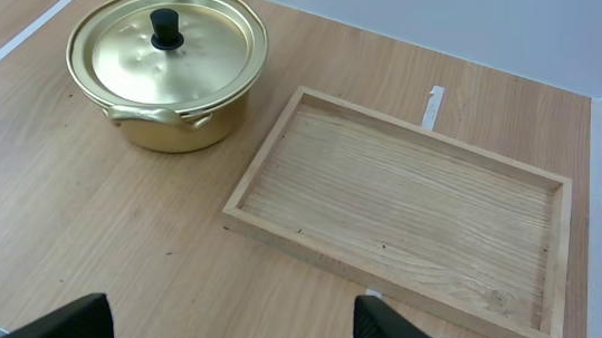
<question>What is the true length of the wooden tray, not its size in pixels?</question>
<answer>At full length, the wooden tray measures close to 0.259 m.</answer>
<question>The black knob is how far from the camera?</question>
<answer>In camera coordinates, the black knob has a depth of 0.357 m.</answer>
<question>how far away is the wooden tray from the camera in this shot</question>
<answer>The depth of the wooden tray is 0.360 m.</answer>
